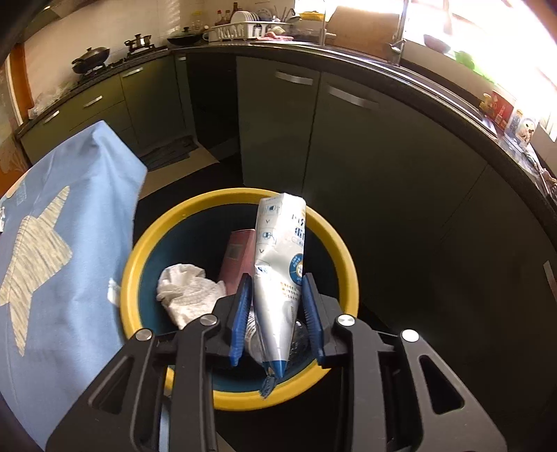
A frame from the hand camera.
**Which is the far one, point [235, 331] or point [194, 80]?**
Probably point [194, 80].

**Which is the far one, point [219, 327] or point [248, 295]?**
Probably point [248, 295].

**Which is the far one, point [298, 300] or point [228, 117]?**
Probably point [228, 117].

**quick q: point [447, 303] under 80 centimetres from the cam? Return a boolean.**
True

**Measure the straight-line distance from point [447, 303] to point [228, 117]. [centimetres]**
It comes to 106.0 centimetres.

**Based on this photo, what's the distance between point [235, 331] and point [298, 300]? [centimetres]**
I'd say 4.6 centimetres.

